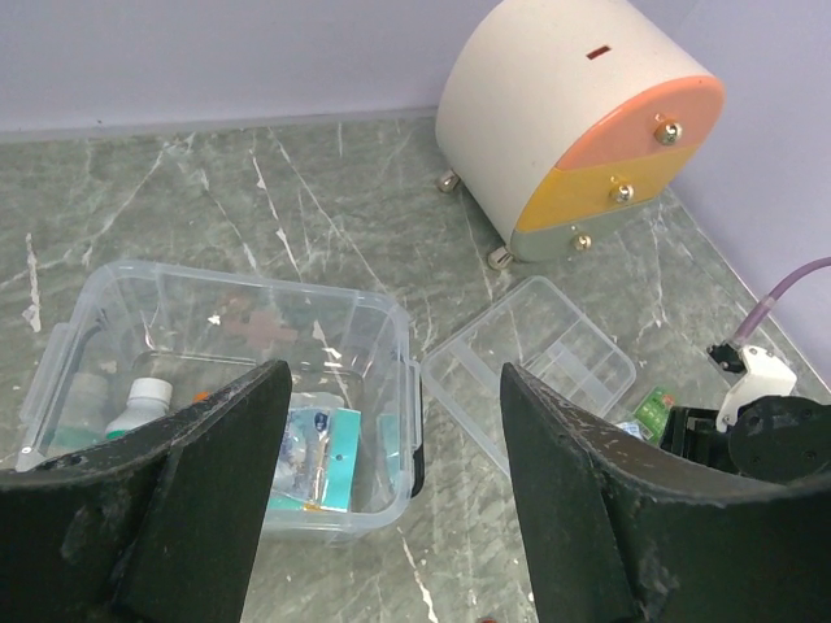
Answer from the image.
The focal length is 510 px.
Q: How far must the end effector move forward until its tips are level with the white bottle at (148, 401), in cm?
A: 10.9
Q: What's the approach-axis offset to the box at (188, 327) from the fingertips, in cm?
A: 17.0
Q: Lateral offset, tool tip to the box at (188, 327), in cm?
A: 18.4 to the left
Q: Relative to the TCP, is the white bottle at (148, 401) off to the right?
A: No
